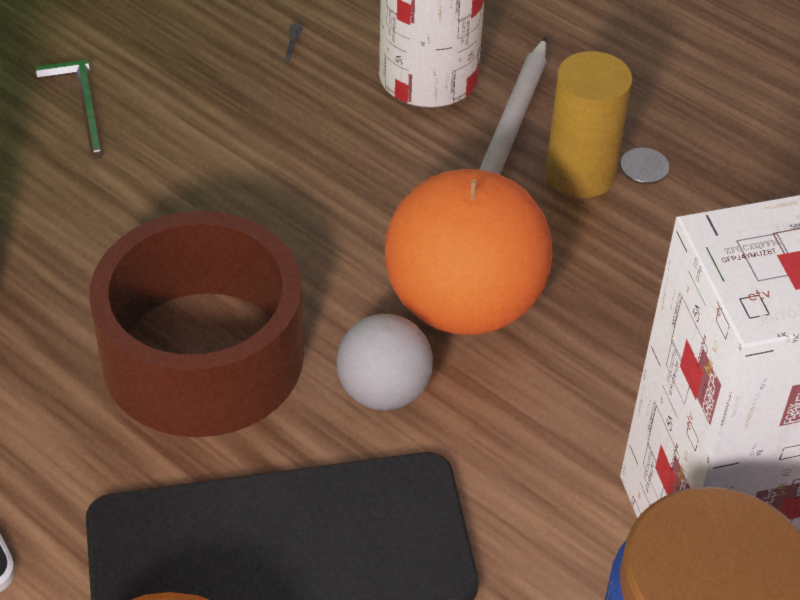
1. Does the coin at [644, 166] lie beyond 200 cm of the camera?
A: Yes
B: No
B: No
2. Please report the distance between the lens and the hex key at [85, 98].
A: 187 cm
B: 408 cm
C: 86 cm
C: 86 cm
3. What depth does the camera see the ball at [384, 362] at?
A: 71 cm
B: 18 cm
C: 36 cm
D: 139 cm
A: 71 cm
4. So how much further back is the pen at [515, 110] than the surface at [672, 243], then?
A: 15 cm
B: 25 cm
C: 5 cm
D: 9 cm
B: 25 cm
